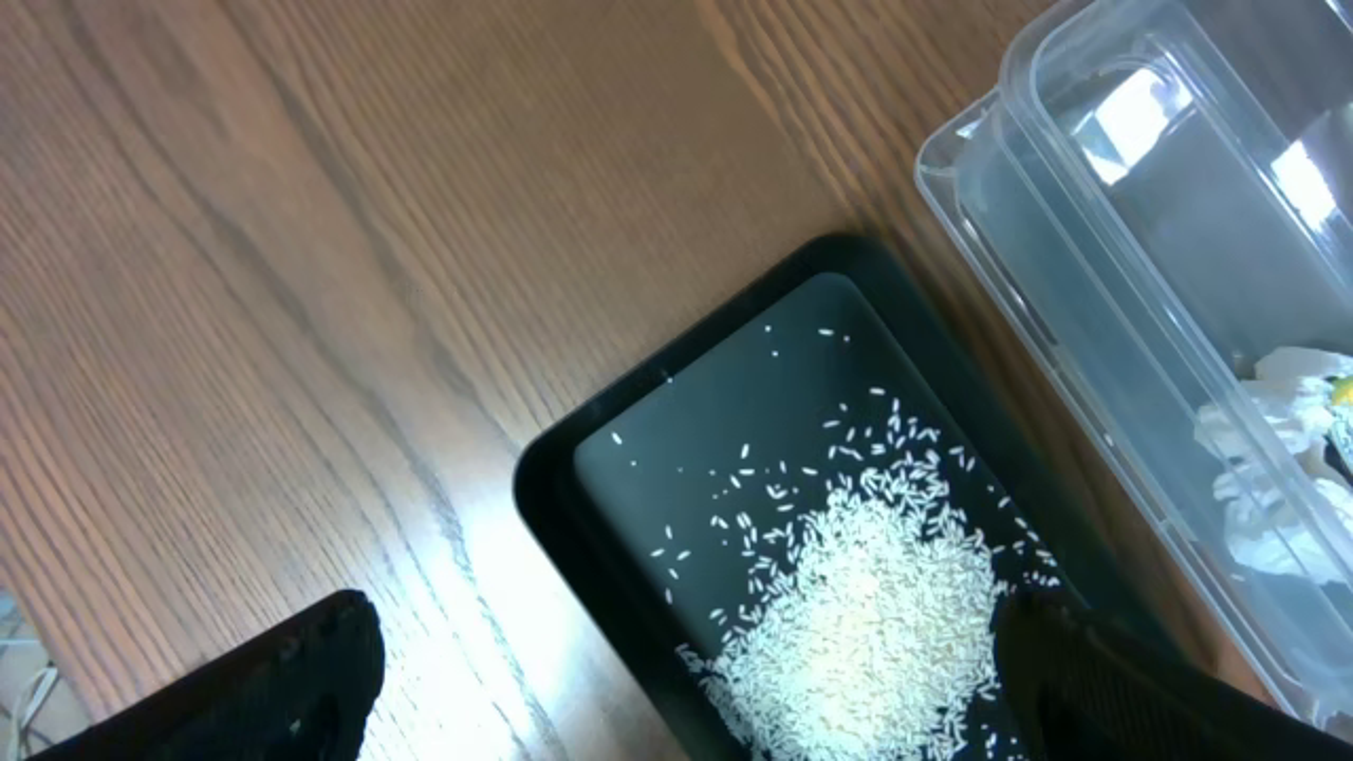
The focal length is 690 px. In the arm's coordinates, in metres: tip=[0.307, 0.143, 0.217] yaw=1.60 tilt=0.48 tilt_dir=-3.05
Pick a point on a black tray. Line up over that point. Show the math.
Black tray: pixel (626, 472)
Going straight down, the gripper lands at: (695, 467)
Error right in the picture ≈ -0.033 m
Error up in the picture ≈ -0.003 m
Picture right, in the arm's axes = (cos(yaw), sin(yaw)) = (cos(1.60), sin(1.60)) = (-0.029, 1.000)
Picture up, in the arm's axes = (-sin(yaw), cos(yaw)) = (-1.000, -0.029)
Move = error right × picture right + error up × picture up = -0.033 × (-0.029, 1.000) + (-0.003) × (-1.000, -0.029) = (0.004, -0.033) m
Goal = tip + move = (0.307, 0.143) + (0.004, -0.033) = (0.311, 0.110) m
Length of the move = √(0.004² + (-0.033)²) = 0.033 m
Already lined up (within 0.02 m)? 0.033 ≥ 0.02, so no
